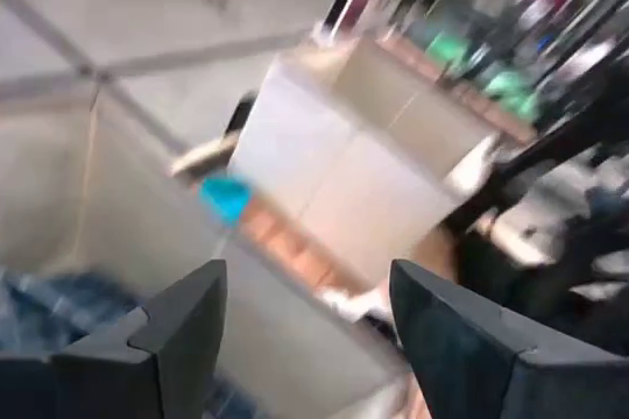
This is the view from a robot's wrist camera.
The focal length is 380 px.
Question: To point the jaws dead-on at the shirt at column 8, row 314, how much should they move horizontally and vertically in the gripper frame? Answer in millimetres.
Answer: Shift 184 mm left and 88 mm down.

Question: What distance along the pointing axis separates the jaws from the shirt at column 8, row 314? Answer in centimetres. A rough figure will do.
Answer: I'd say 11 cm.

